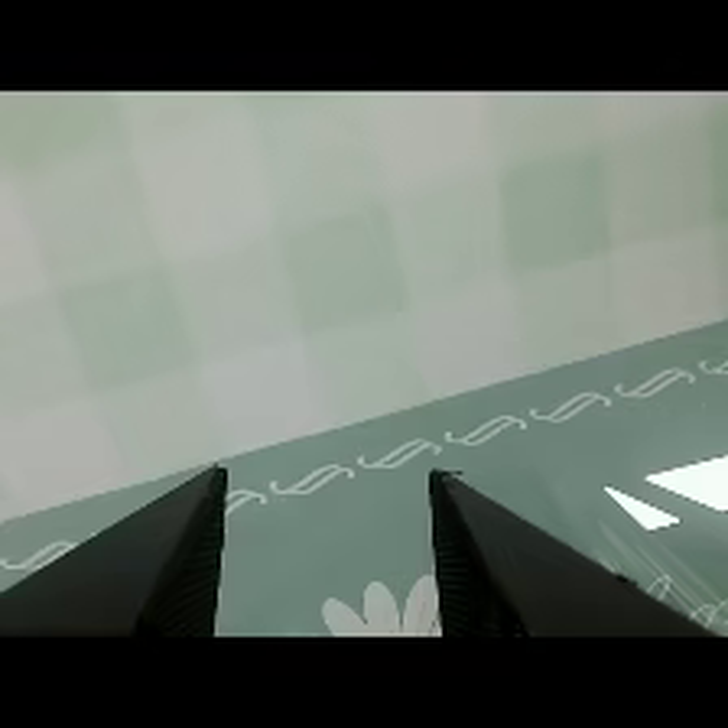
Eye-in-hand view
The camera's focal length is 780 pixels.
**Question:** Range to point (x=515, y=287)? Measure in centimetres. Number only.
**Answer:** 28.5

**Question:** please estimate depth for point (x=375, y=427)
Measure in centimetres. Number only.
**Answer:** 29.4

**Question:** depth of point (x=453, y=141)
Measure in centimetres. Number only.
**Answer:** 26.6

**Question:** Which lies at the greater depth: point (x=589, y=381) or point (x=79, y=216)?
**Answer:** point (x=589, y=381)

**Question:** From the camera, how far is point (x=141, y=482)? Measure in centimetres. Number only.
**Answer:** 28.8

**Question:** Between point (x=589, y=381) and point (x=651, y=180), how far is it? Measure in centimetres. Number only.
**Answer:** 7.7

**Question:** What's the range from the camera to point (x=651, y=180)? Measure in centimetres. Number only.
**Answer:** 28.0

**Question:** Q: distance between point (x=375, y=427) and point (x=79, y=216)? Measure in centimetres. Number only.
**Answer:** 12.8

